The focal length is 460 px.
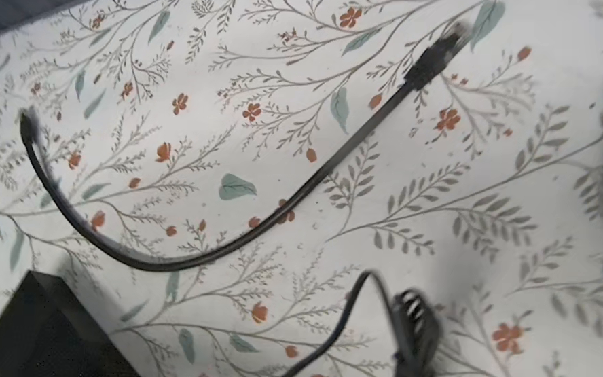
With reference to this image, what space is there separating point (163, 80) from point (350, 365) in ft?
0.892

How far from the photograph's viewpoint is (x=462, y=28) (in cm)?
27.4

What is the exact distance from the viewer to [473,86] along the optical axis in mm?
258

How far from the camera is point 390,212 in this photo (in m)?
0.253

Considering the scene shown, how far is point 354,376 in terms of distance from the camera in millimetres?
230

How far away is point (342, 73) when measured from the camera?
0.306m

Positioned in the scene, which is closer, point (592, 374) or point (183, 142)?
point (592, 374)

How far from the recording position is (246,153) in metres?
0.321

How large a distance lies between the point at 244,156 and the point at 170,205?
67 mm

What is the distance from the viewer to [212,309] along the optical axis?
0.939ft

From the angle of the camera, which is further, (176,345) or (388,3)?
(388,3)

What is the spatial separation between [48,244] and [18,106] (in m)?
0.180

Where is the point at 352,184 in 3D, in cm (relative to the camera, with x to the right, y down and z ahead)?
(3.0, -0.2, 27.2)

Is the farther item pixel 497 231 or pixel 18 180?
pixel 18 180

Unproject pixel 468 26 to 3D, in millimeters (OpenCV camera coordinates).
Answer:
(98, -89, 274)

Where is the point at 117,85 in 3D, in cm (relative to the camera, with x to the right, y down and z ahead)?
(-16.2, -8.4, 42.1)

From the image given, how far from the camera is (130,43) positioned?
0.435 meters

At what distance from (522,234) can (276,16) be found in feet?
0.766

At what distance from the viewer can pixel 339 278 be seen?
253 millimetres

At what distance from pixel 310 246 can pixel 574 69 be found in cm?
16.5

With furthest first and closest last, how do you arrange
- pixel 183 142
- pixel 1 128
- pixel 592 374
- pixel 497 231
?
pixel 1 128 > pixel 183 142 > pixel 497 231 > pixel 592 374

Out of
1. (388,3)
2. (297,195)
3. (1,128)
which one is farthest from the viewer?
(1,128)

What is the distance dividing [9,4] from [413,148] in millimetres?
572
